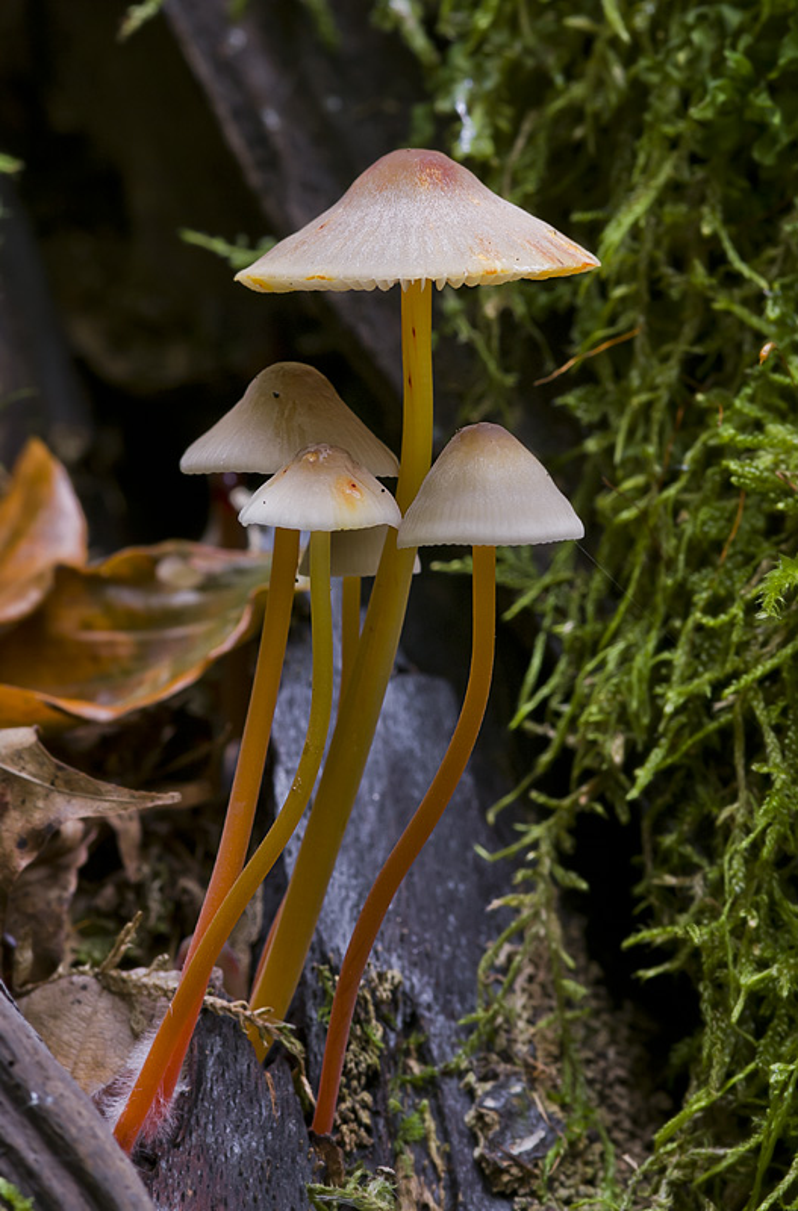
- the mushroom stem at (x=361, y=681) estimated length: 2.1 inches.
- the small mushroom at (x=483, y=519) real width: 0.4 inches.
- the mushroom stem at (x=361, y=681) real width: 0.1 inches.
